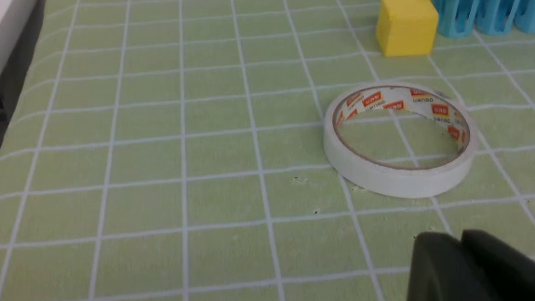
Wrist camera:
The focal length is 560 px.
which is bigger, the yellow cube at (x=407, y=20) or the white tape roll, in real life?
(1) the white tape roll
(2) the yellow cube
1
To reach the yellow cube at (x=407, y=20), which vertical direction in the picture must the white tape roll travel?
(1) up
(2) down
1
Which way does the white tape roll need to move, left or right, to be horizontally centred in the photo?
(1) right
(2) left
2
